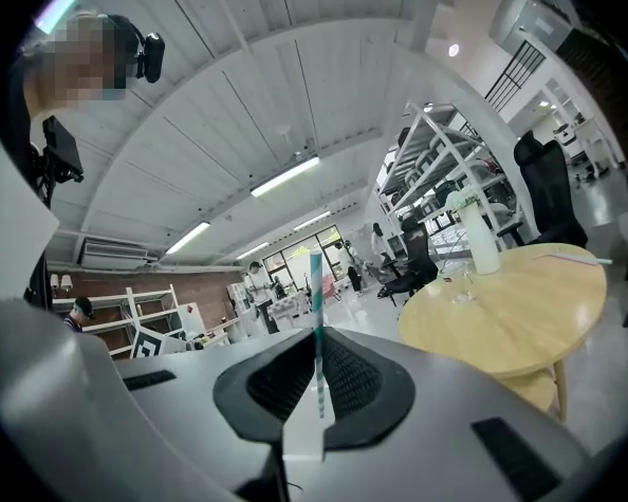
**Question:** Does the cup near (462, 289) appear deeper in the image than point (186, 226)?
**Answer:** No.

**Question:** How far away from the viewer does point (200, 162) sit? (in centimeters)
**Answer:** 174.5

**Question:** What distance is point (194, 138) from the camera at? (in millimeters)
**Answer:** 1392

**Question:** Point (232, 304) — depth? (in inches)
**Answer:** 200.1

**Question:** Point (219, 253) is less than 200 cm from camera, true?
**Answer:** No.

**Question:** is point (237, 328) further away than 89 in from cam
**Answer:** Yes.

